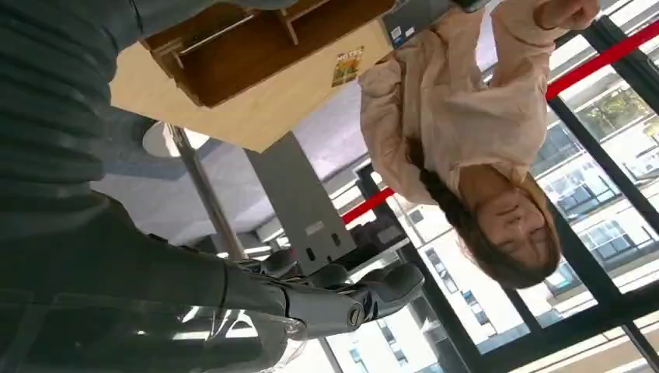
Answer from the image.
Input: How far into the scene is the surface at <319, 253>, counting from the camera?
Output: 121 cm.
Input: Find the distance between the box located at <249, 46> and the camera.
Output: 30 cm.
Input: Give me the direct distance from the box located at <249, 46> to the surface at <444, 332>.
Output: 378 cm.
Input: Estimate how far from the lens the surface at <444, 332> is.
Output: 347 cm.
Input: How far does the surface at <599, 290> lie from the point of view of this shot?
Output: 319 cm.
